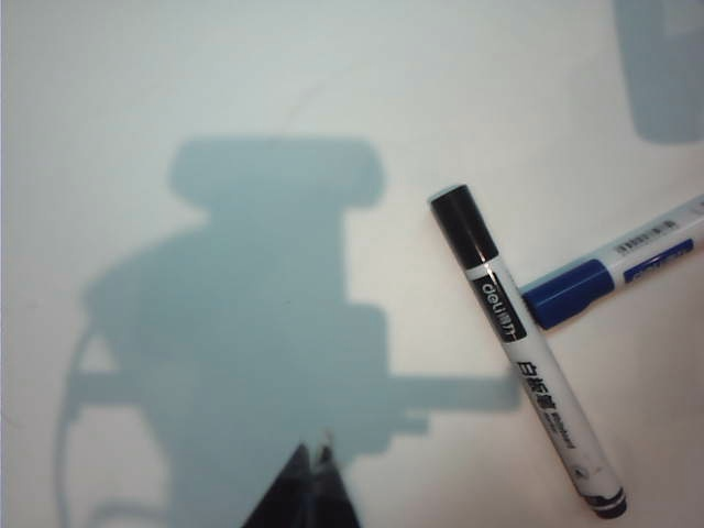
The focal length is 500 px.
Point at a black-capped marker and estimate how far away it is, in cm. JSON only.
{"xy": [546, 385], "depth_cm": 19.2}
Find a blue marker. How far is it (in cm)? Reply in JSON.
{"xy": [558, 296], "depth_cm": 19.1}
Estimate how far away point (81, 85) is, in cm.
21.3
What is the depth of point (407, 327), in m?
0.211
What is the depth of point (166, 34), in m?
0.210
